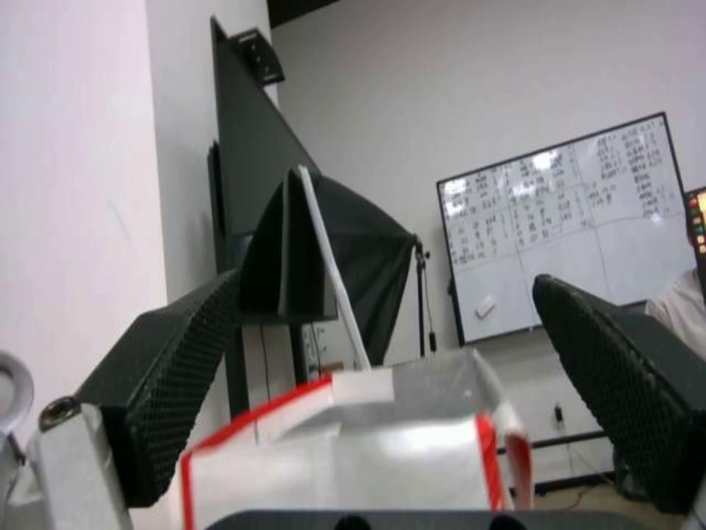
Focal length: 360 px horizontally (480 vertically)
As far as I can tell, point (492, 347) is 2.68 metres from the camera.
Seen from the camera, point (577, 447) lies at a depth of 2.52 metres.
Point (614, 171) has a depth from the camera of 2.29 metres.
